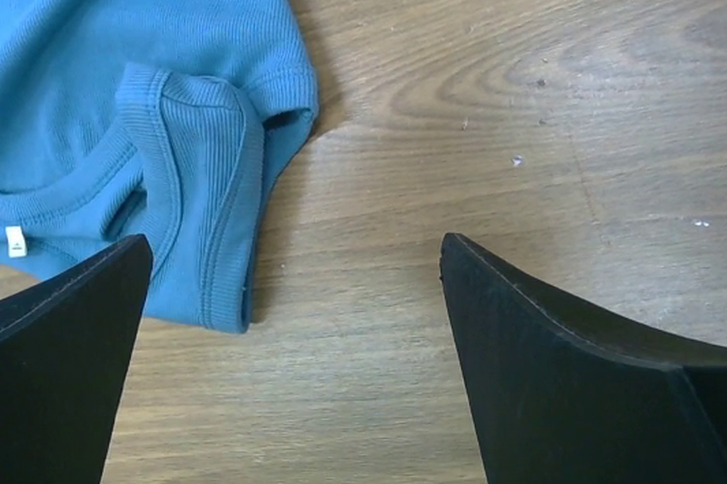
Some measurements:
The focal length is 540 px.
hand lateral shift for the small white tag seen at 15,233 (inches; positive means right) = -6.0
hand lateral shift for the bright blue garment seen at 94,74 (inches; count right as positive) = -4.0
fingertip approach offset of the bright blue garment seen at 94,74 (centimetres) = 12.7
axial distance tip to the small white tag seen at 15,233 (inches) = 3.1
